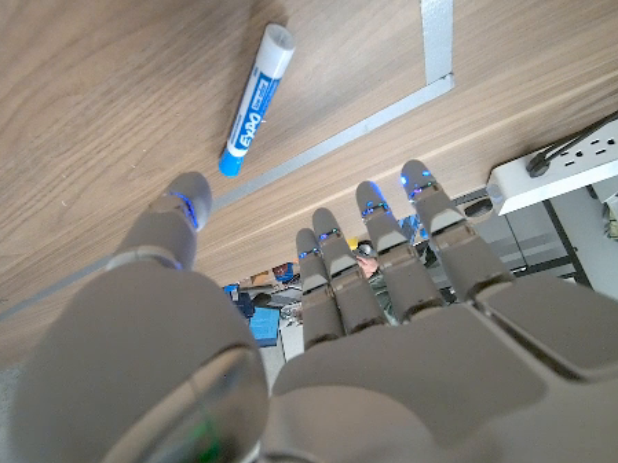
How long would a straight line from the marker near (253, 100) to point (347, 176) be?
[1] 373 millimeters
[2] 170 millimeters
[2] 170 millimeters
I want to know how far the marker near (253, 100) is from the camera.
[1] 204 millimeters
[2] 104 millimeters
[1] 204 millimeters
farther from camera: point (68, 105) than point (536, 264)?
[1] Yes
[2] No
[2] No
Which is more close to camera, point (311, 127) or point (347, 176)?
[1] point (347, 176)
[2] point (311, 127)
[2] point (311, 127)
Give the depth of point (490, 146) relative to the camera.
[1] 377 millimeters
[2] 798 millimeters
[1] 377 millimeters
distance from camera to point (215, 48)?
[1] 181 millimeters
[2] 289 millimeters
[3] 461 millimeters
[1] 181 millimeters
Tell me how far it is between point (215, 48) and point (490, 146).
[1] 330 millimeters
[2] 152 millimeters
[1] 330 millimeters
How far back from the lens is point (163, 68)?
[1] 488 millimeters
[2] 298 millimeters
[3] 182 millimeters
[3] 182 millimeters
